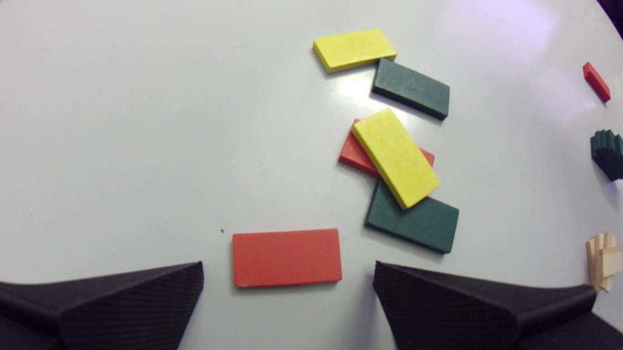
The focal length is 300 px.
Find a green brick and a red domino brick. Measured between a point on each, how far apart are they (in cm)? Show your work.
Green brick: at (422, 225), depth: about 11.7 cm
Red domino brick: at (286, 257), depth: about 11.2 cm
Offset in the image plane: about 5.9 cm
Depth offset = 11.7 - 11.2 = 0.5 cm
Total distance = sqrt(offset in the image plane^2 + depth offset^2) = sqrt(5.9^2 + 0.5^2) = 5.9 cm
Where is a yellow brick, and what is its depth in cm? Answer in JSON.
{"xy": [399, 160], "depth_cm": 11.7}
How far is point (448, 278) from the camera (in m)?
0.07
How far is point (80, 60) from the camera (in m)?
0.14
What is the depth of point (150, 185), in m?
0.12
